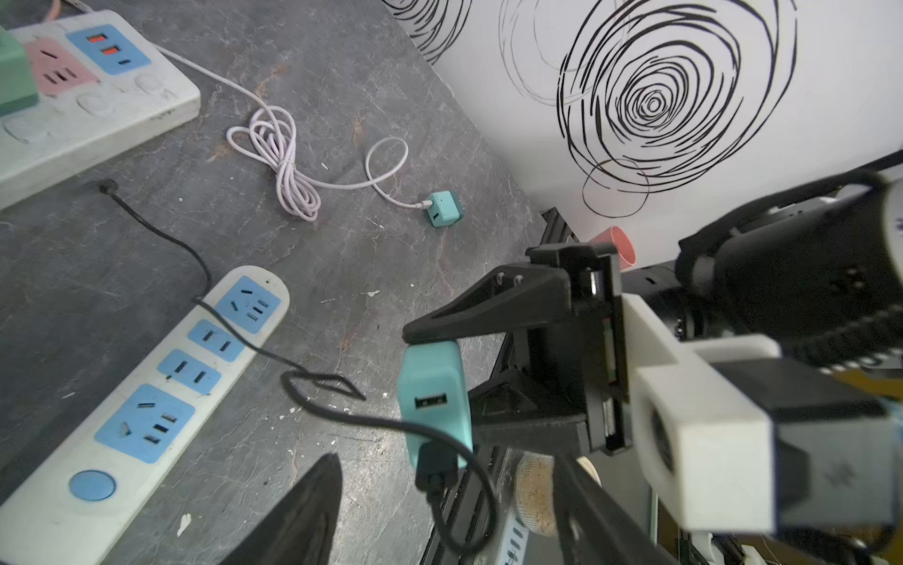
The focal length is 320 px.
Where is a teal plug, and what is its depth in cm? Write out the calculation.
Pixel: (447, 210)
Endpoints: (428, 215), (458, 201)
Size in pixels = sqrt((458 - 428)^2 + (215 - 201)^2) = 33 px
Real size: about 4.9 cm
Distance from the camera = focal length * real size / size in pixels = 320 * 4.9 / 33 = 47.5 cm
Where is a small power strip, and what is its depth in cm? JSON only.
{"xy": [80, 497], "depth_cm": 16.9}
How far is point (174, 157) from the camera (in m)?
0.27
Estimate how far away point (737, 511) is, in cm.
7.6
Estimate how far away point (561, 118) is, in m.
0.59
